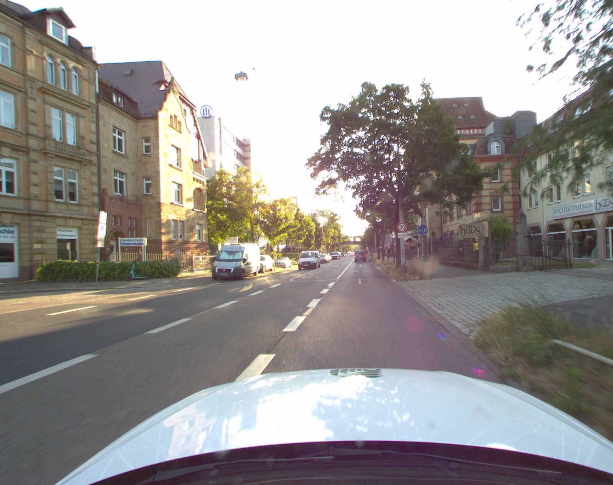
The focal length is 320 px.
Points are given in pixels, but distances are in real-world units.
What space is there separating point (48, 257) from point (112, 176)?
26.2 feet

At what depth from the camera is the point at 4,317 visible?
1063cm

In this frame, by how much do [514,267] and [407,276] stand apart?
17.0ft

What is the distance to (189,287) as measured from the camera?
60.4ft

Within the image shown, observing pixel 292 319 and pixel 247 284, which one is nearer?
pixel 292 319

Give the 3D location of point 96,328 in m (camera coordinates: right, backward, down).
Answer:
(-4.64, -7.89, 1.92)

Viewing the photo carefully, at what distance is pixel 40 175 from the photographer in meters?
22.8

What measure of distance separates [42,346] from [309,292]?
7541 millimetres

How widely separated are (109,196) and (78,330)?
74.6 ft

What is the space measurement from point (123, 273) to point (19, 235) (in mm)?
6190

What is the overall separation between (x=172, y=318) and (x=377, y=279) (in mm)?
10675

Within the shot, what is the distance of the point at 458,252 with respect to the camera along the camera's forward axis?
808 inches

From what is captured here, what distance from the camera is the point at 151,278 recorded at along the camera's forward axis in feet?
74.7

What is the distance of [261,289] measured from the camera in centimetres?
1433

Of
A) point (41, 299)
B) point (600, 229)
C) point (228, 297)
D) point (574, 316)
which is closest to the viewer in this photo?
point (574, 316)

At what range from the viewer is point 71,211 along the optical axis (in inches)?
955

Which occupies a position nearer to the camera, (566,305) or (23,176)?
(566,305)

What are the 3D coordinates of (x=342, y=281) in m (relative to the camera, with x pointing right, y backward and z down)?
(1.98, -16.22, 2.02)

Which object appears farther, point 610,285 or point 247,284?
point 247,284

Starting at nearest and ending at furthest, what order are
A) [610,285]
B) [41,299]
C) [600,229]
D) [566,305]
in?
[566,305] < [610,285] < [41,299] < [600,229]

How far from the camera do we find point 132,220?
2936 centimetres

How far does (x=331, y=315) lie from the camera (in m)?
7.48

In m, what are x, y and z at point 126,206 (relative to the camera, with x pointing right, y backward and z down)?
(-14.44, -28.59, -2.89)
